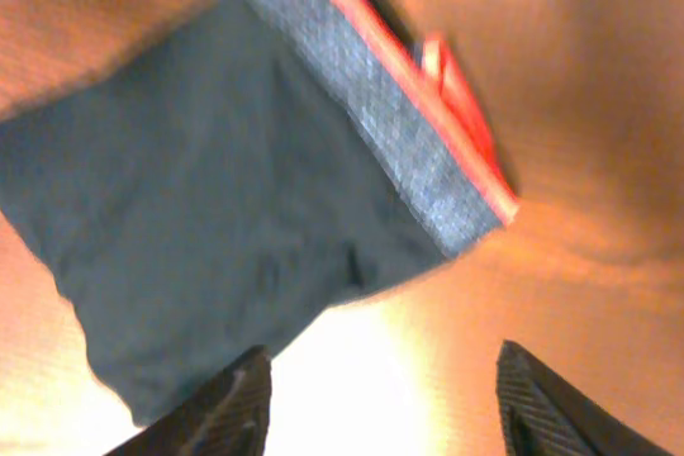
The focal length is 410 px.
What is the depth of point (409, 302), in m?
0.260
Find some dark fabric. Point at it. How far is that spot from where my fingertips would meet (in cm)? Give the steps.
Where the fingertips would meet: at (380, 377), depth ~ 9.5 cm
Dark fabric: at (205, 209), depth ~ 26.2 cm
Ahead = object depth - fingertip depth = 26.2 - 9.5 = 16.7 cm
Right of the fingertips ~ -11.2 cm
Down from the fingertips ~ -4.5 cm
Straight-line distance = sqrt(ahead**2 + right**2 + down**2) = sqrt(16.7**2 + (-11.2)**2 + (-4.5)**2) = 20.6 cm
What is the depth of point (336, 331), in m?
0.262
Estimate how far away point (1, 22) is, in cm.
26.2
